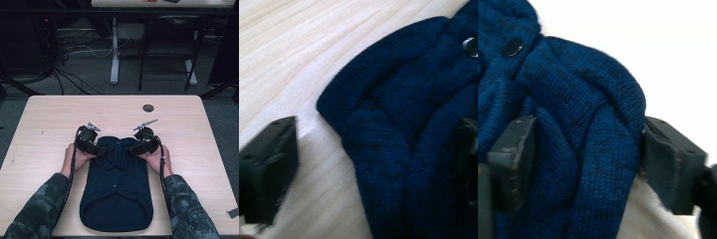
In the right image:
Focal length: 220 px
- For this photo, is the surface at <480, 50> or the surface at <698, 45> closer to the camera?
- the surface at <480, 50>
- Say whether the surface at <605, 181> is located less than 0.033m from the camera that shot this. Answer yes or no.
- no
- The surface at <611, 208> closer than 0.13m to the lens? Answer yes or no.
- yes
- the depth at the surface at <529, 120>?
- ~0.082m
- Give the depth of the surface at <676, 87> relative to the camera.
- ~0.126m
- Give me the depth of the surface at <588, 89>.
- ~0.086m
